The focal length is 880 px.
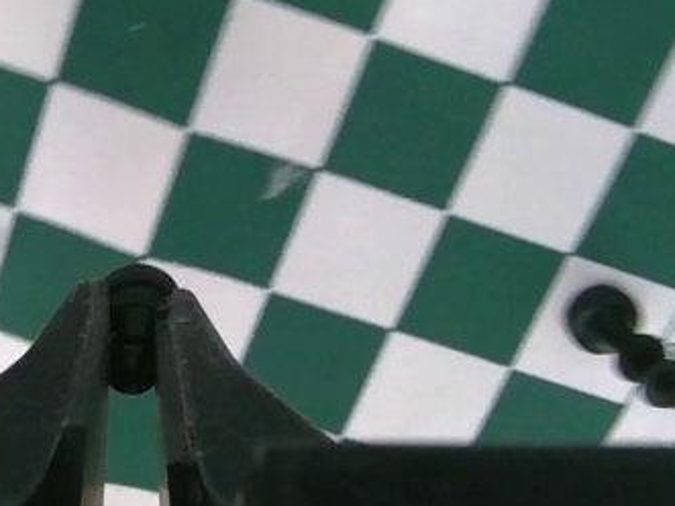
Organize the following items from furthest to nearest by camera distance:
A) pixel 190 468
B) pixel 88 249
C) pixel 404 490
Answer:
pixel 88 249 → pixel 190 468 → pixel 404 490

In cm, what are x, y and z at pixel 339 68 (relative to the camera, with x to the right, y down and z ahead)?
(0.0, -4.7, 22.8)

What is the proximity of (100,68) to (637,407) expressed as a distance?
18.3cm

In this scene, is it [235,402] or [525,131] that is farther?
[525,131]

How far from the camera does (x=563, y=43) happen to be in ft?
0.774

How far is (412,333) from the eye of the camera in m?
0.261

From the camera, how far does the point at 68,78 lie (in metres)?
0.216

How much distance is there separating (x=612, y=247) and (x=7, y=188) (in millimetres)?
165

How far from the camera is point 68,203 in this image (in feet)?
0.748

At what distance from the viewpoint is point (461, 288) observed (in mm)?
258

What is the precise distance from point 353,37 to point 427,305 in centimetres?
7.8

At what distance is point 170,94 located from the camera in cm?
22.2

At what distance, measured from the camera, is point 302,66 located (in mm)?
226

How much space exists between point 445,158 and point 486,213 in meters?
0.020

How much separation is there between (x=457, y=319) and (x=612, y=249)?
45mm

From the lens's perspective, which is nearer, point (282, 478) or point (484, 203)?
point (282, 478)

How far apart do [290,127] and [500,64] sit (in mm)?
55

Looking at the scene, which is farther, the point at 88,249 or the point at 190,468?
the point at 88,249

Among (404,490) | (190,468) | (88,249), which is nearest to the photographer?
(404,490)

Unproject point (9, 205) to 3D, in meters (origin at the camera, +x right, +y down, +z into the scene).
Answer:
(-0.088, -0.013, 0.225)

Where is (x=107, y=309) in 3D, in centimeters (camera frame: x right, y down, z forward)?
(-3.7, 0.9, 13.8)

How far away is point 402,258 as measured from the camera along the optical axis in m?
0.251

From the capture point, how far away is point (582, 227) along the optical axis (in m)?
0.257
